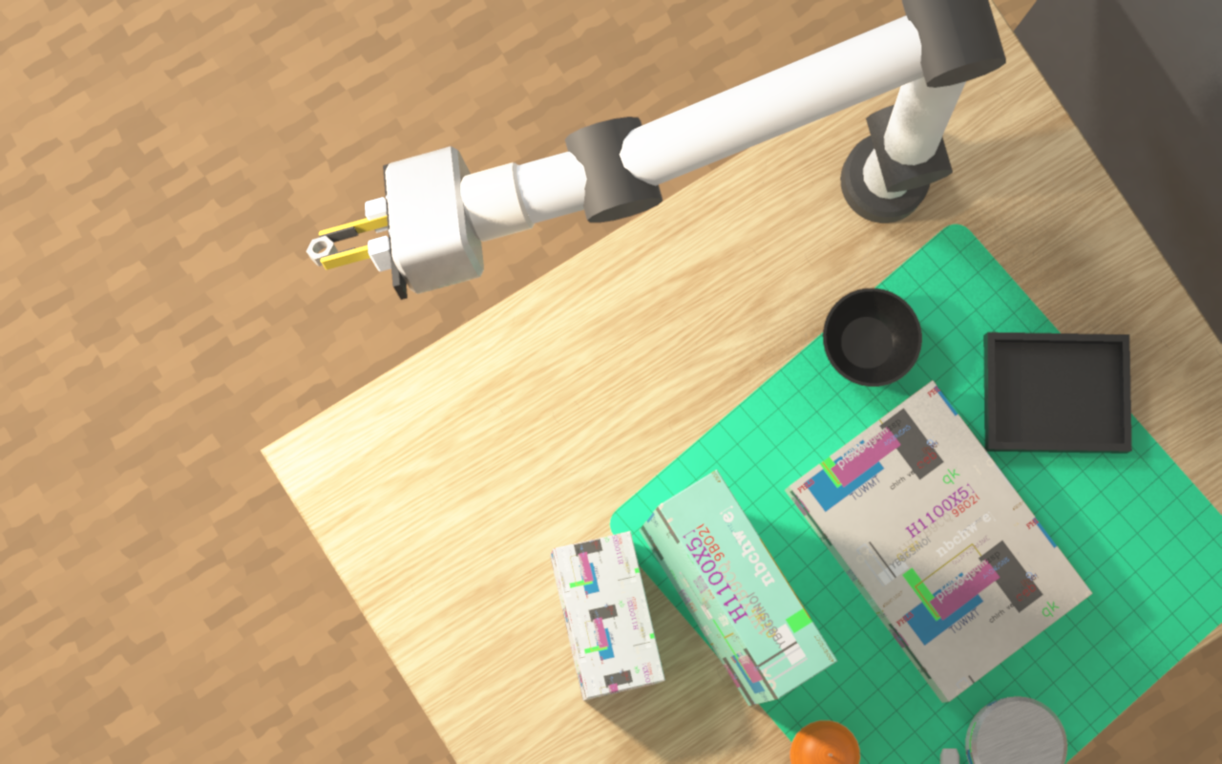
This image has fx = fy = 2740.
The distance from the camera to the spot at pixel <812, 670> is 220 cm.
The distance from the camera to the box at <606, 615> is 235 cm.
The distance from the camera to the nut at <318, 246> is 212 cm.
The distance from the camera to the tray at <1057, 392> is 247 cm.
